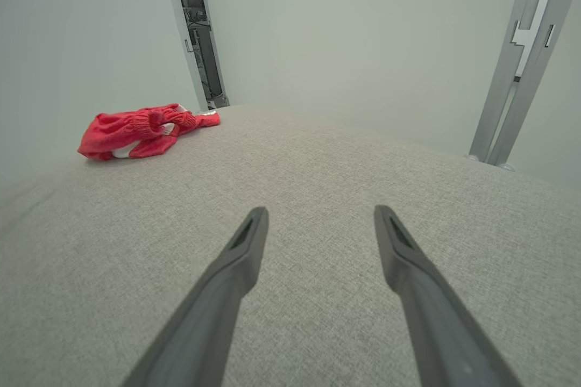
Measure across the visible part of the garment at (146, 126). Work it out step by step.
True size ~ 6.1 cm
Edges: (144, 108), (151, 155)
Apparent size = sqrt((151 - 144)**2 + (155 - 108)**2) = 48 px
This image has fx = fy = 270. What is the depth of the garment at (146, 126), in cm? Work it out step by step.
Distance = focal length * true size / apparent size = 270 * 6.1 / 48 = 34.3 cm
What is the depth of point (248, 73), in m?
1.01
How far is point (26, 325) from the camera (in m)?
0.17
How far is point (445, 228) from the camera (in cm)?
21.0
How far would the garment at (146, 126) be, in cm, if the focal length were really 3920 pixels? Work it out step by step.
Distance = focal length * true size / apparent size = 3920 * 6.1 / 48 = 498.2 cm
